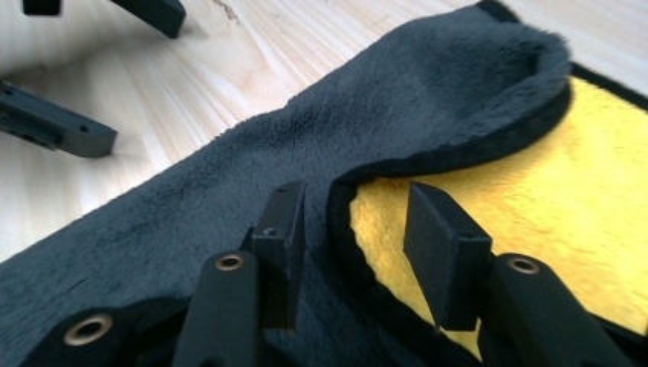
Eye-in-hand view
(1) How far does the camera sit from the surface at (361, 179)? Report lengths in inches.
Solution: 4.3
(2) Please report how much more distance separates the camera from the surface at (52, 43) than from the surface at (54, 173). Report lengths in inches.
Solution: 2.7
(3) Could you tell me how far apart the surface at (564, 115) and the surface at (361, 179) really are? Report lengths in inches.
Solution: 3.5
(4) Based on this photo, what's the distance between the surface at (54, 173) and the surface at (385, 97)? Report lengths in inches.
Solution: 6.6
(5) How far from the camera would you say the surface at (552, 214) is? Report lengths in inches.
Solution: 4.7
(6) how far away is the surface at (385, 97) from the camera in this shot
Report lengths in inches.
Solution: 5.9
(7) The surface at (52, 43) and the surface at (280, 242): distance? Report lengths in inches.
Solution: 10.6
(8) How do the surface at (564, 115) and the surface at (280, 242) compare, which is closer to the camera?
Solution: surface at (280, 242)
